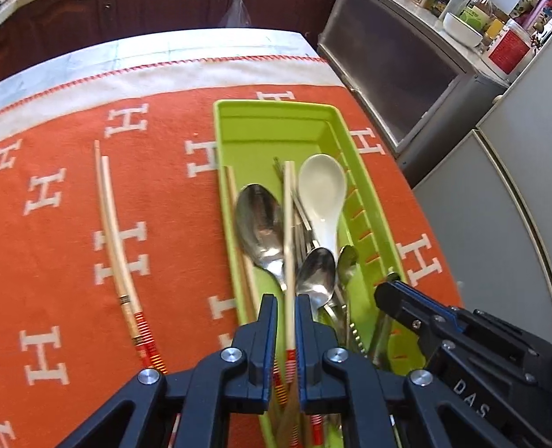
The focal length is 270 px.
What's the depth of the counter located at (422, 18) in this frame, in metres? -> Around 0.463 metres.
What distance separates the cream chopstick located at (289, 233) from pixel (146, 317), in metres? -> That's roughly 0.124 metres.
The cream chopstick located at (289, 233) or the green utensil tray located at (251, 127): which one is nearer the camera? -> Pretty sure it's the cream chopstick.
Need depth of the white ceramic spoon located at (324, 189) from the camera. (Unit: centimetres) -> 22.8 centimetres from the camera.
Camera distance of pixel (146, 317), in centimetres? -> Depth: 17.2 centimetres.
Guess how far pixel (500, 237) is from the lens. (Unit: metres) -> Roughly 0.423 metres from the viewpoint.
